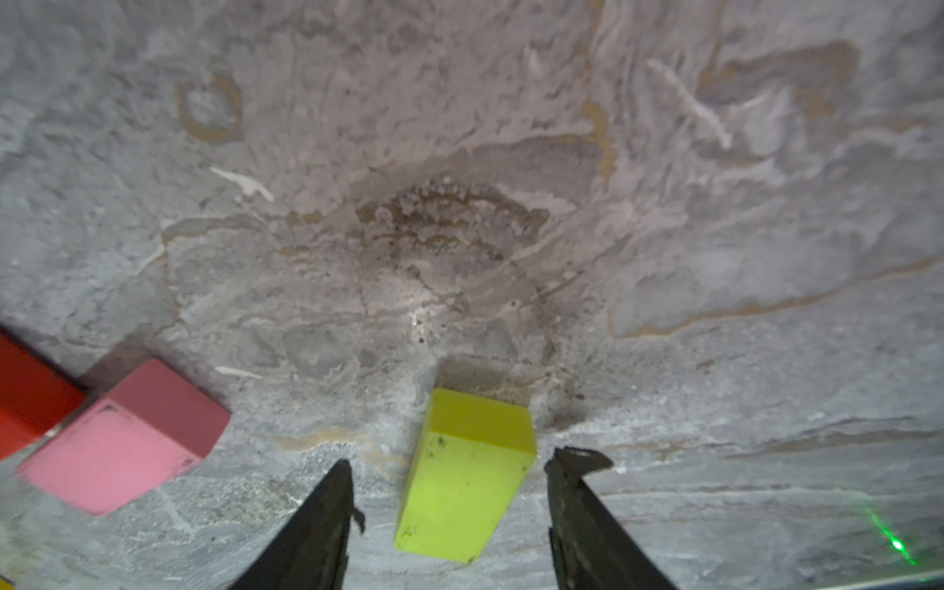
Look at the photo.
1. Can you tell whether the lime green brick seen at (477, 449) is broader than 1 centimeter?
yes
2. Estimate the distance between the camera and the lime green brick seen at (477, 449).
8.5 centimeters
